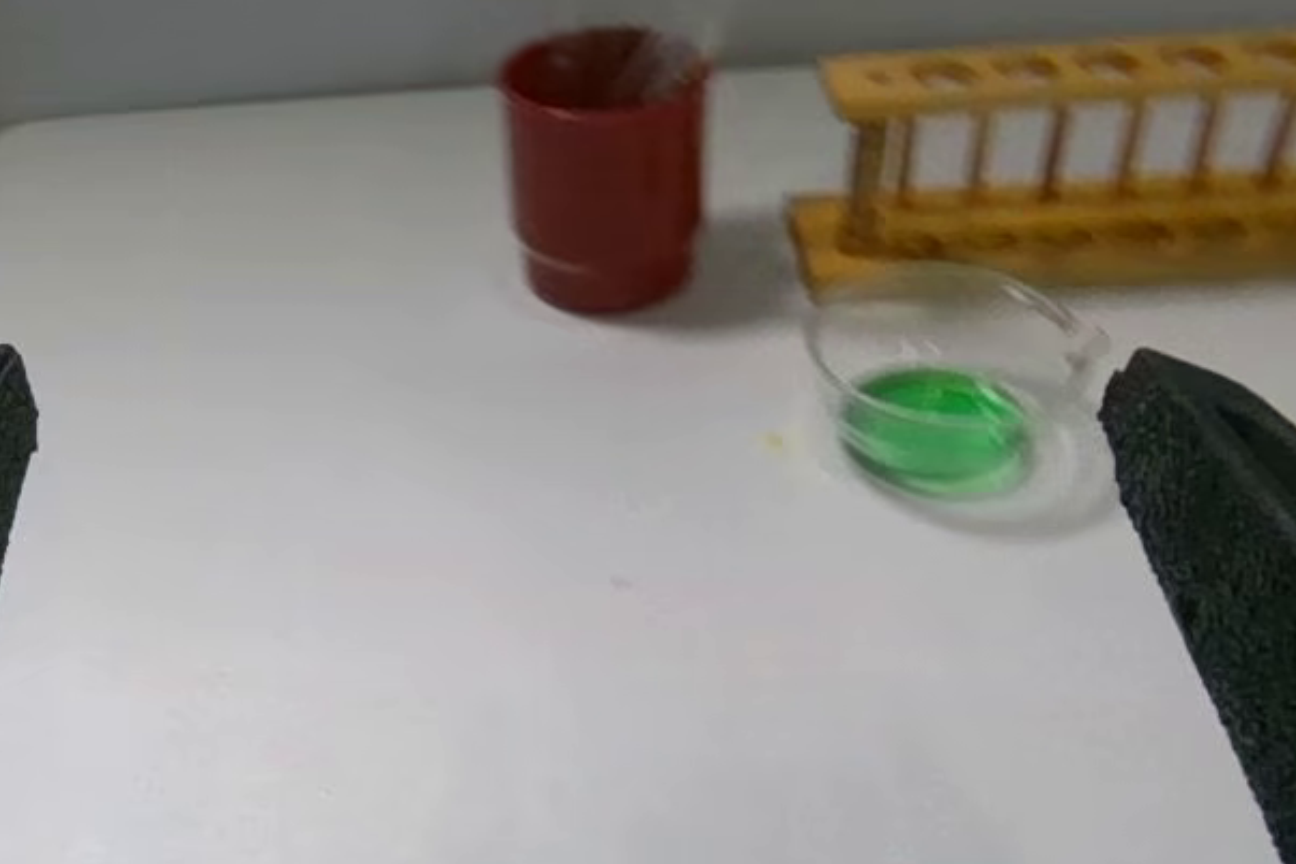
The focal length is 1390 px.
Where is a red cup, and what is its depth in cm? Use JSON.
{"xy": [602, 142], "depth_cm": 49.6}
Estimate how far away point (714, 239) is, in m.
0.58
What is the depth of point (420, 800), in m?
0.37
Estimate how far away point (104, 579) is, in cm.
45.3
